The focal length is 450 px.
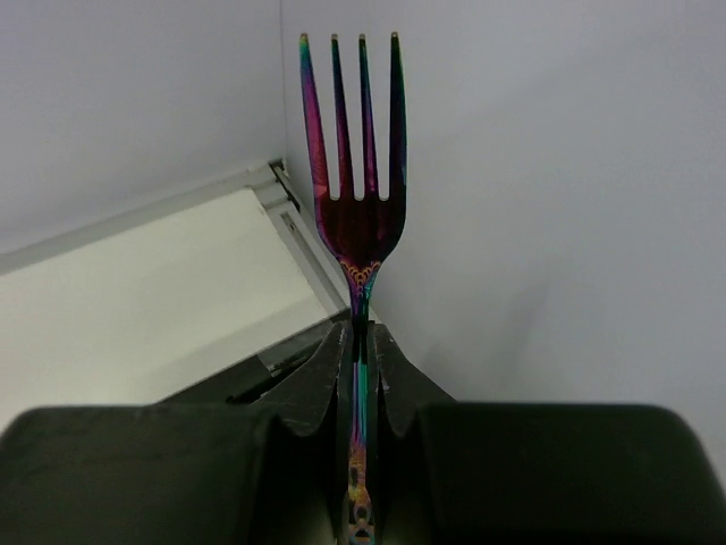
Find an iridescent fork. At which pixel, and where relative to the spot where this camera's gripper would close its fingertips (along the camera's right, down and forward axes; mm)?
[360, 229], offset (0, -32, -20)

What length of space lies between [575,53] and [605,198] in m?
0.060

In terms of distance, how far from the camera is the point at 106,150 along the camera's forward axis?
1.268 feet

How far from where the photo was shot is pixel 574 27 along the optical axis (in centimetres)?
17.2

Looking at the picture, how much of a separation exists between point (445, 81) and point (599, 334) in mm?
156

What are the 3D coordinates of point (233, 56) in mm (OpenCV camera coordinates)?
(-108, -184, 382)

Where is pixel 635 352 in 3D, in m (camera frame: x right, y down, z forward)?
(0.130, 0.038, 0.207)

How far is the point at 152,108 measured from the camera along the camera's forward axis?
1.243 ft

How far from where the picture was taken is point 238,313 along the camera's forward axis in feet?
1.290

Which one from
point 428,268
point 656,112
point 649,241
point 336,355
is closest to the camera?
point 336,355

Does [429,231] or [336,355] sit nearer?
[336,355]

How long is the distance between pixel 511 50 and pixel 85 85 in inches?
12.23

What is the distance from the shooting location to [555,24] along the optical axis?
0.178 m

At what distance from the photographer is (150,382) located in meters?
0.353

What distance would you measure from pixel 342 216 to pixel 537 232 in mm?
141

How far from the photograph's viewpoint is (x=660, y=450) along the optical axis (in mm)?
31

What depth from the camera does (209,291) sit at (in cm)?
40.2

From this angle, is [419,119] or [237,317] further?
[237,317]
